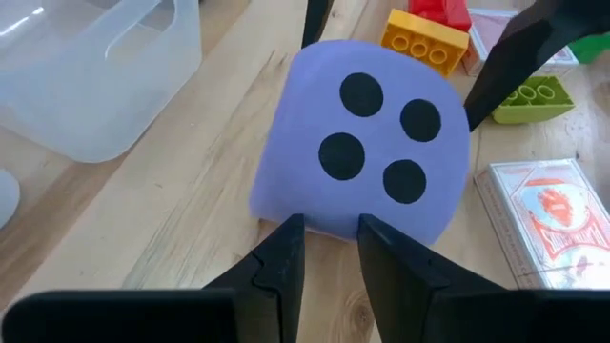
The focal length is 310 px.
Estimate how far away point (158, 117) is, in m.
0.213
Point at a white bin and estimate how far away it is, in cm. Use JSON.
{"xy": [100, 56], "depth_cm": 14.2}
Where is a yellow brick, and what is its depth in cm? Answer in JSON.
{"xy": [417, 37], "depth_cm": 24.2}
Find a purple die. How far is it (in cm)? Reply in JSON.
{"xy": [365, 155], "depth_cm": 11.2}
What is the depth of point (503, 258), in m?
0.190
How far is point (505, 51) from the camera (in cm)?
14.2
